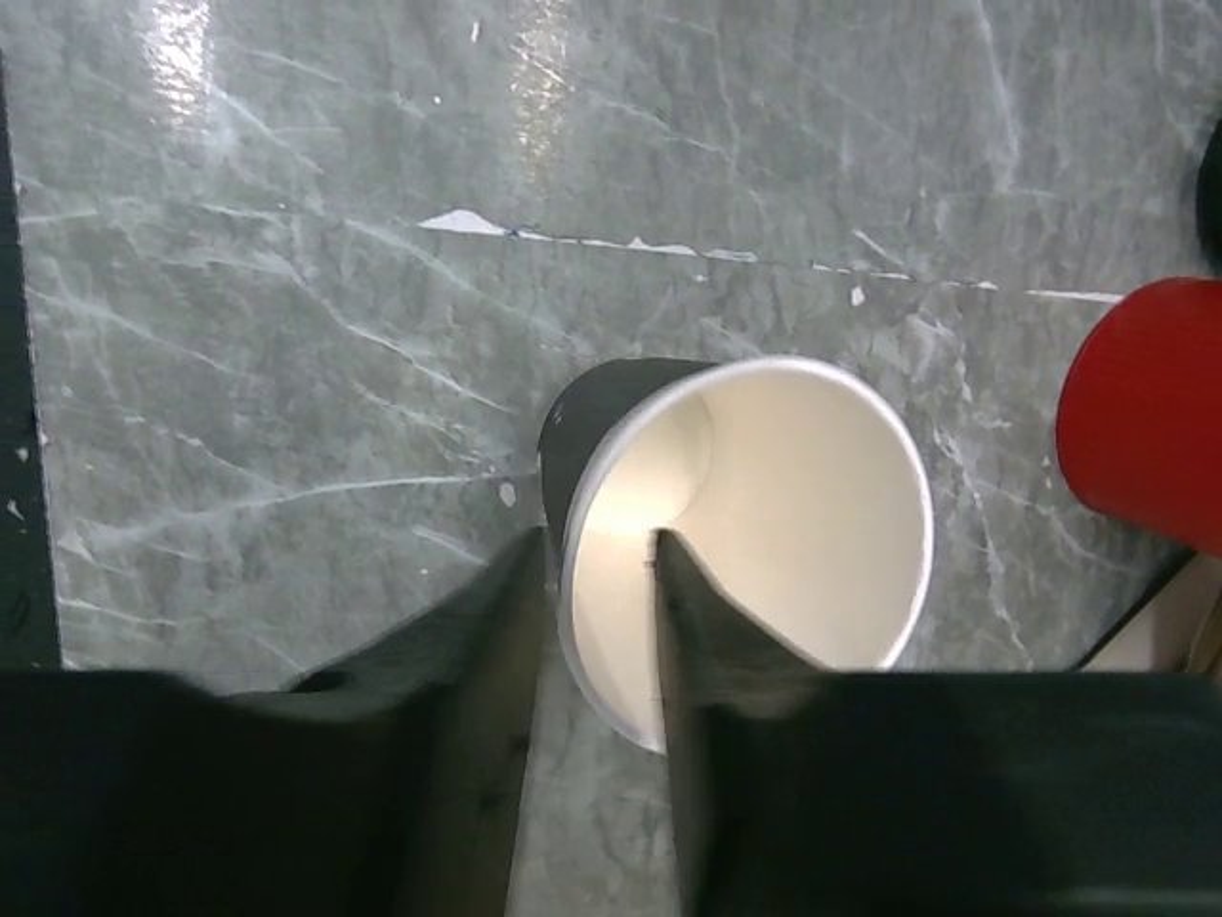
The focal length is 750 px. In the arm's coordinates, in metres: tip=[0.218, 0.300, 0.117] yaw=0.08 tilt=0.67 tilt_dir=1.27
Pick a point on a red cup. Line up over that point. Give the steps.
Red cup: at (1138, 415)
Going straight down, the gripper lands at: (520, 430)
Offset right in the picture ≈ 0.228 m
Offset up in the picture ≈ -0.001 m
Picture right, in the arm's axes = (cos(yaw), sin(yaw)) = (cos(0.08), sin(0.08)) = (0.997, 0.080)
Picture up, in the arm's axes = (-sin(yaw), cos(yaw)) = (-0.080, 0.997)
Move = offset right × picture right + offset up × picture up = 0.228 × (0.997, 0.080) + (-0.001) × (-0.080, 0.997) = (0.227, 0.017) m
New position = tip + move = (0.218, 0.300) + (0.227, 0.017) = (0.445, 0.317) m
Distance to move = √(0.227² + 0.017²) = 0.228 m
Lined up before moving (within 0.02 m)? 0.228 ≥ 0.02, so no
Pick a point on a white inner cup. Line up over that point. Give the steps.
White inner cup: at (774, 459)
Going straight down, the gripper lands at: (520, 430)
Offset right in the picture ≈ 0.058 m
Offset up in the picture ≈ 0.004 m
Picture right, in the arm's axes = (cos(yaw), sin(yaw)) = (cos(0.08), sin(0.08)) = (0.997, 0.080)
Picture up, in the arm's axes = (-sin(yaw), cos(yaw)) = (-0.080, 0.997)
Move = offset right × picture right + offset up × picture up = 0.058 × (0.997, 0.080) + 0.004 × (-0.080, 0.997) = (0.058, 0.009) m
New position = tip + move = (0.218, 0.300) + (0.058, 0.009) = (0.276, 0.309) m
Distance to move = √(0.058² + 0.009²) = 0.059 m
Lined up before moving (within 0.02 m)? 0.059 ≥ 0.02, so no
